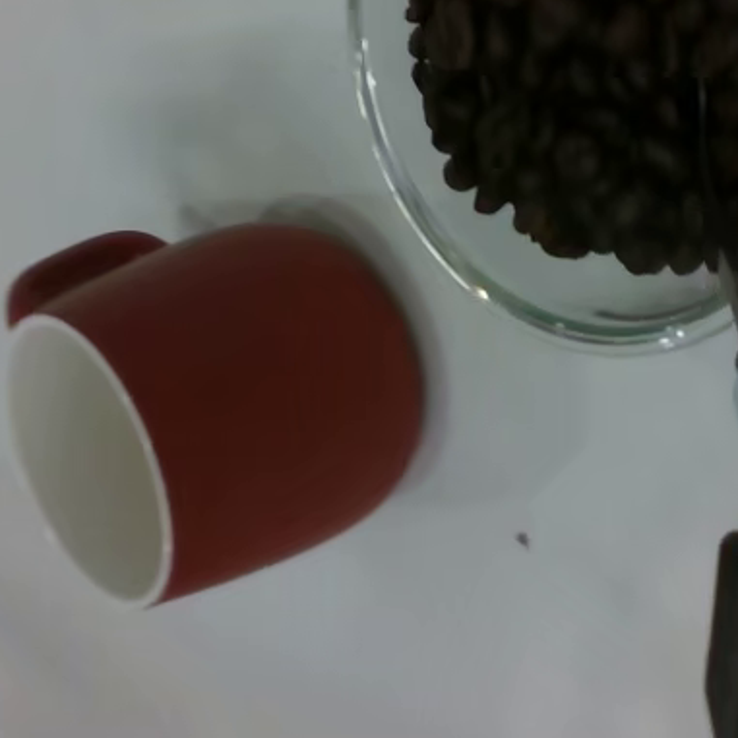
Is the red cup more or less of a hazard to an arm working on the left side of the view than to one on the right? More
The gripper is over the red cup and must go to the handle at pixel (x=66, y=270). Which way across the image should it move, left or right? Left
Swinging the camera left or right: which one points it more away from the handle? Right
